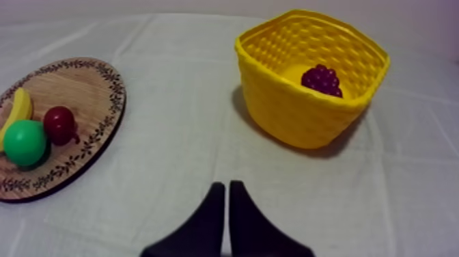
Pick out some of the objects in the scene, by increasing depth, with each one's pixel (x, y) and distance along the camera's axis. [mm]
- green ball: [24, 142], 253 mm
- dark red toy cherry: [59, 124], 294 mm
- yellow toy banana: [22, 109], 313 mm
- purple toy grapes: [320, 78], 365 mm
- round wooden board: [93, 89], 384 mm
- yellow basket: [273, 55], 404 mm

